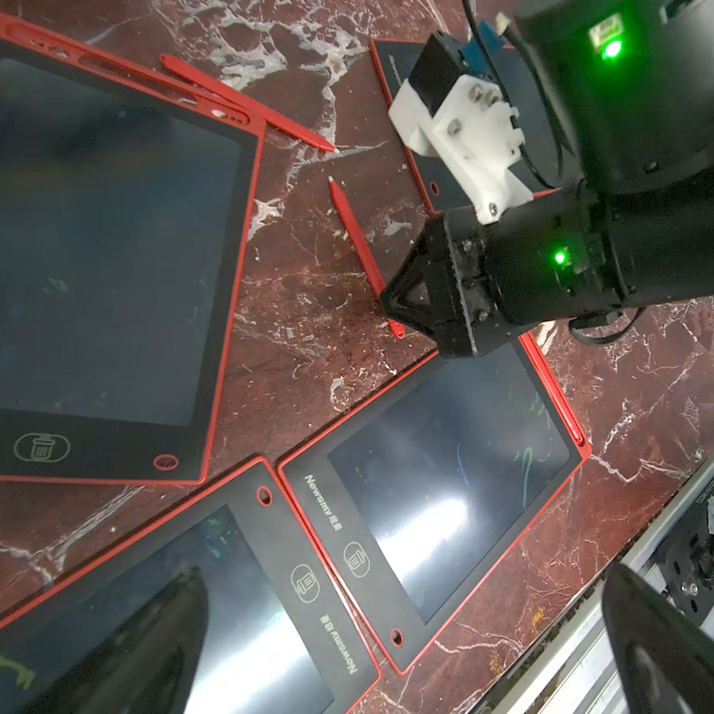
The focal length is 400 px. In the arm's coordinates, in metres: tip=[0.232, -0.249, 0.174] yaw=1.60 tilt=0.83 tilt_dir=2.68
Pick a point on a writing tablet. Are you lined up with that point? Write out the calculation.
Writing tablet: pixel (204, 618)
Going straight down, the gripper lands at: (278, 511)
Gap right in the image ~ -0.041 m
Gap up in the image ~ -0.008 m
Image right, in the arm's axes = (cos(yaw), sin(yaw)) = (cos(1.60), sin(1.60)) = (-0.029, 1.000)
Image up, in the arm's axes = (-sin(yaw), cos(yaw)) = (-1.000, -0.029)
Move = gap right * image right + gap up * image up = -0.041 * (-0.029, 1.000) + (-0.008) * (-1.000, -0.029) = (0.009, -0.041) m
Target = tip + move = (0.232, -0.249) + (0.009, -0.041) = (0.241, -0.290) m
Distance to move = sqrt(0.009**2 + (-0.041)**2) = 0.042 m
Lined up (within 0.02 m)? 0.042 >= 0.02, so no
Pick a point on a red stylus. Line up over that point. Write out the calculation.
Red stylus: pixel (173, 63)
Going straight down, the gripper lands at: (278, 511)
Gap right in the image ~ -0.083 m
Gap up in the image ~ 0.253 m
Image right, in the arm's axes = (cos(yaw), sin(yaw)) = (cos(1.60), sin(1.60)) = (-0.029, 1.000)
Image up, in the arm's axes = (-sin(yaw), cos(yaw)) = (-1.000, -0.029)
Move = gap right * image right + gap up * image up = -0.083 * (-0.029, 1.000) + 0.253 * (-1.000, -0.029) = (-0.251, -0.090) m
Target = tip + move = (0.232, -0.249) + (-0.251, -0.090) = (-0.019, -0.339) m
Distance to move = sqrt((-0.251)**2 + (-0.090)**2) = 0.267 m
Lined up before moving (within 0.02 m)? 0.267 >= 0.02, so no
